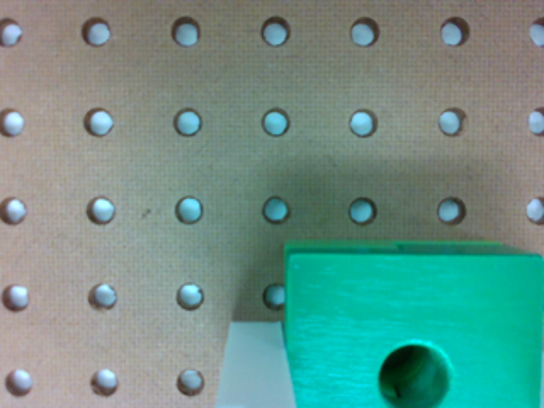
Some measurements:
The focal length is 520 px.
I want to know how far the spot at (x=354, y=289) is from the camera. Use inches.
4.5 inches
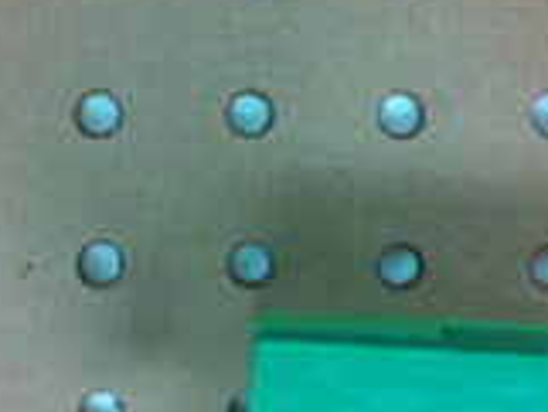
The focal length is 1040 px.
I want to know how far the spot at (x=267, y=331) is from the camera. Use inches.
5.9 inches
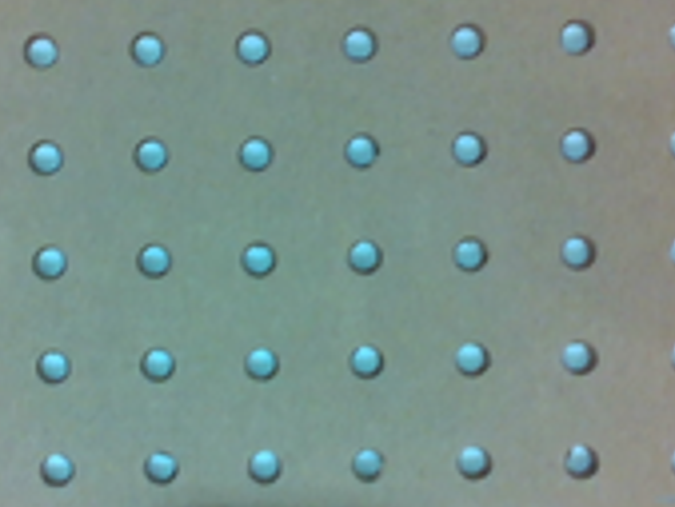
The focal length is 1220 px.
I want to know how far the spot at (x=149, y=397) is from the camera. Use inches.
11.1 inches
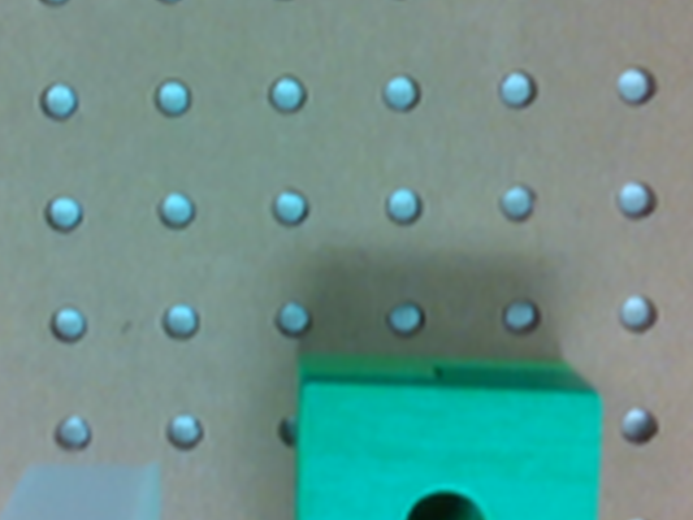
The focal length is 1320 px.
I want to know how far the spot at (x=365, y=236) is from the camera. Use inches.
11.3 inches
